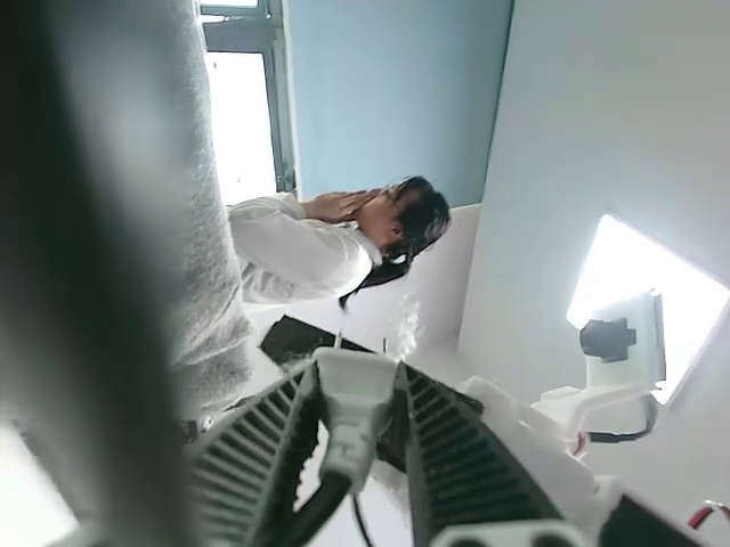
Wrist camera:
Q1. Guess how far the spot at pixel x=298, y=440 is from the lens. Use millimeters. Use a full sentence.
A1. The spot at pixel x=298, y=440 appears at a camera distance of 103 millimeters.

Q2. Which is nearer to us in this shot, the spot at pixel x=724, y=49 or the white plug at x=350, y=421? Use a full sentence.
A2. Of the white plug at x=350, y=421 and the spot at pixel x=724, y=49, the one nearer the lens is the white plug at x=350, y=421.

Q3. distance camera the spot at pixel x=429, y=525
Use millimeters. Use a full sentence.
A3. Along the camera's viewing axis, the spot at pixel x=429, y=525 is 81 millimeters out.

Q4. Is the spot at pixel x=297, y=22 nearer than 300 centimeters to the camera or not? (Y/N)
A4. Y

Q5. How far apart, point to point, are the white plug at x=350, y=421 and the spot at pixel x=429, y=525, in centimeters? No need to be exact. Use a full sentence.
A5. Going straight from the white plug at x=350, y=421 to the spot at pixel x=429, y=525 covers 4 centimeters.

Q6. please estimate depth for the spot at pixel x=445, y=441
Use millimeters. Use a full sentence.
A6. The spot at pixel x=445, y=441 has a depth from the camera of 99 millimeters.

